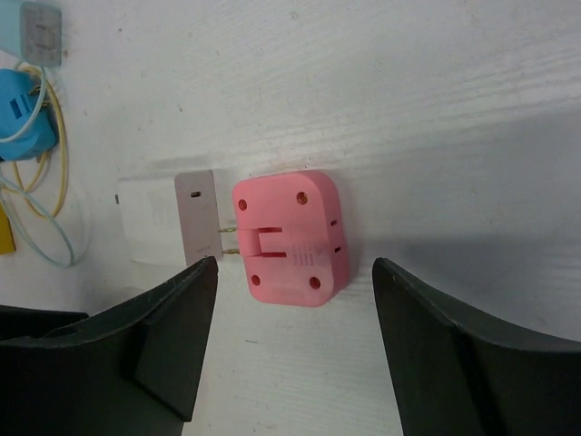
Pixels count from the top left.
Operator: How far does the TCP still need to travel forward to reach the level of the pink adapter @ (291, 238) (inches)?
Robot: Looks like 0.8in.
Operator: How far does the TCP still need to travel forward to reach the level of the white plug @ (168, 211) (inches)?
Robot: Looks like 1.9in.
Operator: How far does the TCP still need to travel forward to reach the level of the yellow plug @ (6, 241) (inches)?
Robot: Looks like 6.0in.
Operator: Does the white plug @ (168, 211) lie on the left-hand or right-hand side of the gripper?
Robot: Left, judging by the image.
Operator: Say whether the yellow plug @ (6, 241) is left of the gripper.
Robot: Yes
